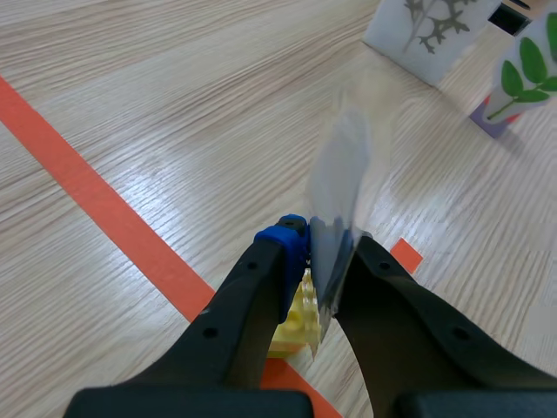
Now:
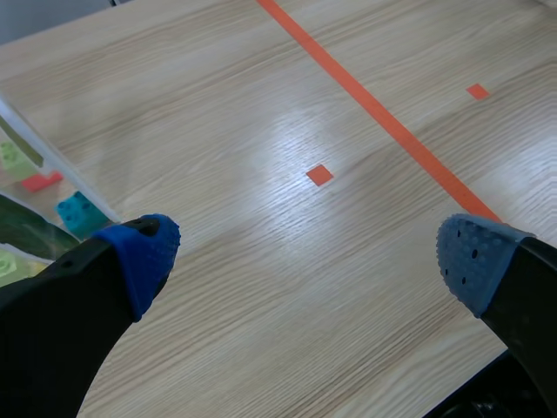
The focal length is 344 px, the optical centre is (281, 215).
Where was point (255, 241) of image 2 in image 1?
out of view
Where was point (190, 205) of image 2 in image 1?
out of view
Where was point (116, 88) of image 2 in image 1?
out of view
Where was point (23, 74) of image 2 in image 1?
out of view
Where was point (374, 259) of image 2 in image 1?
out of view
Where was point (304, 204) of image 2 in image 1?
out of view
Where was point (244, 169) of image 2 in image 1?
out of view
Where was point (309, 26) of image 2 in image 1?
[86, 147]
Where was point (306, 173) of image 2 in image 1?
out of view
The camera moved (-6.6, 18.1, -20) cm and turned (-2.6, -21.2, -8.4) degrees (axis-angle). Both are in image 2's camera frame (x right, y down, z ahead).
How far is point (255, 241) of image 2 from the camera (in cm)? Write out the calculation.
In image 1: out of view, so can't triangulate
Depth ≈ 30.6 cm
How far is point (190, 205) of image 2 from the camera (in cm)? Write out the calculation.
In image 1: out of view, so can't triangulate
Depth ≈ 32.4 cm
